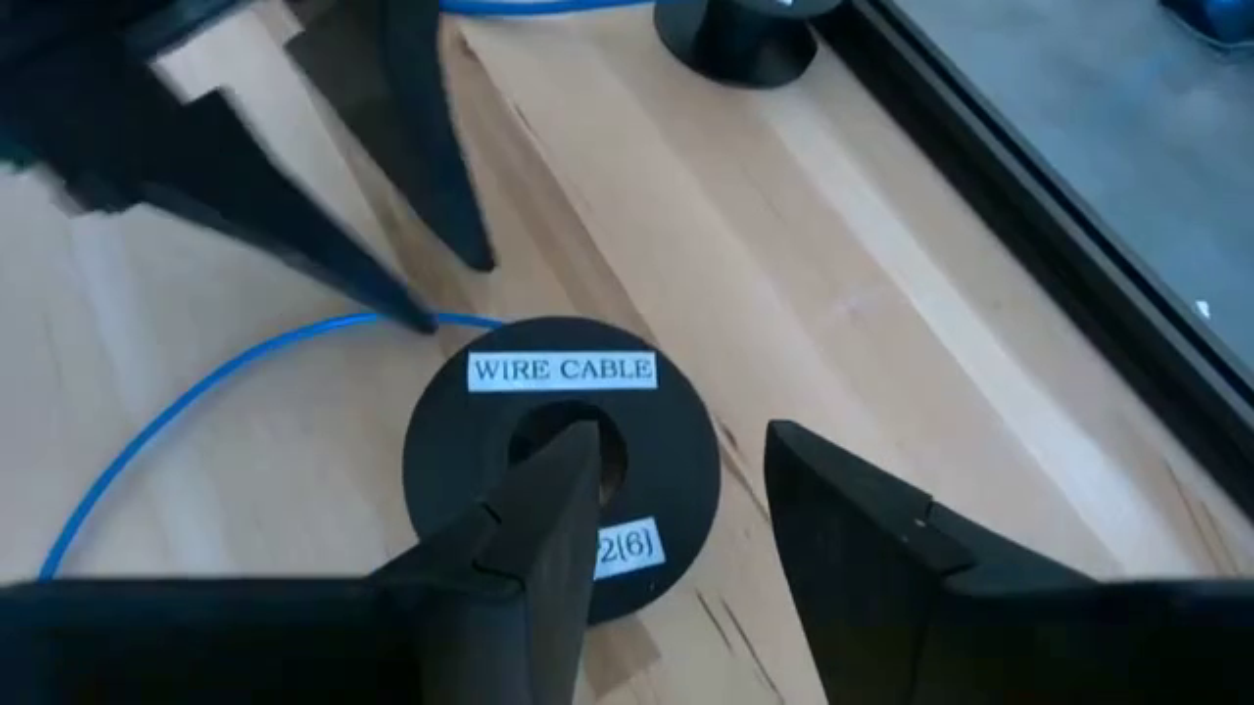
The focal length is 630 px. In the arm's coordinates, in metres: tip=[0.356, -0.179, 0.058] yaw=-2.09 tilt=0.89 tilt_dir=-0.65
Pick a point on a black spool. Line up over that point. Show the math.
Black spool: at (671, 435)
Spot straight below the gripper: (667, 480)
Gap right in the image ≈ 0.001 m
Gap up in the image ≈ 0.010 m
Image right, in the arm's axes = (cos(yaw), sin(yaw)) = (cos(-2.09), sin(-2.09)) = (-0.496, -0.868)
Image up, in the arm's axes = (-sin(yaw), cos(yaw)) = (0.868, -0.496)
Move = gap right × image right + gap up × image up = 0.001 × (-0.496, -0.868) + 0.010 × (0.868, -0.496) = (0.008, -0.006) m
New position = tip + move = (0.356, -0.179) + (0.008, -0.006) = (0.364, -0.185) m
Distance to move = √(0.008² + (-0.006)²) = 0.010 m
Lined up to begin with (within 0.02 m)? 0.010 < 0.02, so yes
